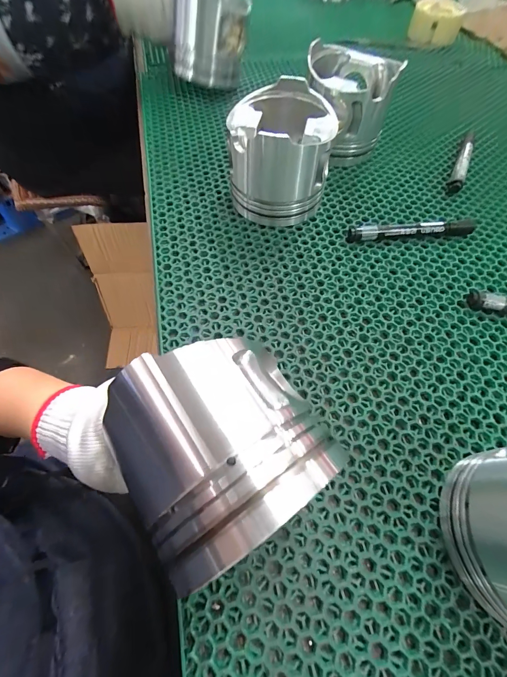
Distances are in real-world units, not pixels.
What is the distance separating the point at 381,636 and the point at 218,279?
0.304 meters

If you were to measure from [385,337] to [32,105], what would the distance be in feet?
2.593

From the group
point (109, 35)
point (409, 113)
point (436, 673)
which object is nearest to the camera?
point (436, 673)

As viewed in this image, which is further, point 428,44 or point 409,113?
point 428,44

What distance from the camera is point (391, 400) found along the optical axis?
0.840 feet

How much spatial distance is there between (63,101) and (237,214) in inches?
20.48

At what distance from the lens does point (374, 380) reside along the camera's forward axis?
264mm

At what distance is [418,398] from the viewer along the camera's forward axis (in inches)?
10.13

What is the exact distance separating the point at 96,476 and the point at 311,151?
1.041ft

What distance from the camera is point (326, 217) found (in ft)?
1.163

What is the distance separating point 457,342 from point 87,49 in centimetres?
63.4

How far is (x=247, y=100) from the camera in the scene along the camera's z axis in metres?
0.311

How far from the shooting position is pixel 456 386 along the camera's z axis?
0.262 m

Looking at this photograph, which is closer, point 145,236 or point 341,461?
point 341,461

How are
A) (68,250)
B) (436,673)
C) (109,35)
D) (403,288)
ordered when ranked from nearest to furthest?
1. (436,673)
2. (403,288)
3. (109,35)
4. (68,250)

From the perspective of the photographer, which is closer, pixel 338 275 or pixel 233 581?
pixel 233 581

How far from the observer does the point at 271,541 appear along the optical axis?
0.690ft

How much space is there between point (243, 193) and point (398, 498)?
0.330 m

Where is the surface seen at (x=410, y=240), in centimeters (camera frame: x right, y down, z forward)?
(17.8, -11.2, 33.8)

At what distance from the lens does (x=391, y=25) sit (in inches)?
28.97

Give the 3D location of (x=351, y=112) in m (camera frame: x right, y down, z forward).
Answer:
(0.112, -0.258, 0.341)

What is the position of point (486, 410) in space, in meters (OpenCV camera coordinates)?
(0.199, 0.061, 0.253)

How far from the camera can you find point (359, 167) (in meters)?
0.397
